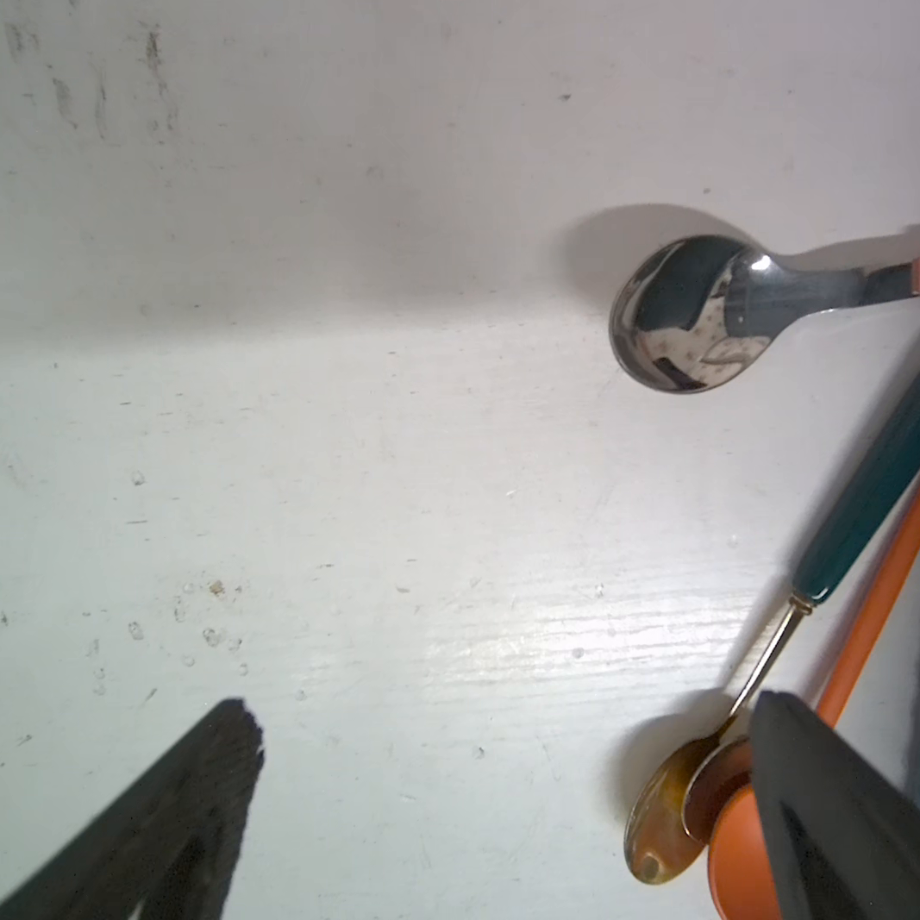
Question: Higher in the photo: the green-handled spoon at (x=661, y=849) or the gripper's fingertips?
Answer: In the photo, the gripper's fingertips appear higher than the green-handled spoon at (x=661, y=849).

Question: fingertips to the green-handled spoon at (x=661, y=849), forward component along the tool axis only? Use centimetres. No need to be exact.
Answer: Roughly 5 centimetres.

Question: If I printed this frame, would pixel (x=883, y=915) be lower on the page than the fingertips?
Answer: Yes.

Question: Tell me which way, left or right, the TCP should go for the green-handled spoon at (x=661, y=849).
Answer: My answer: right.

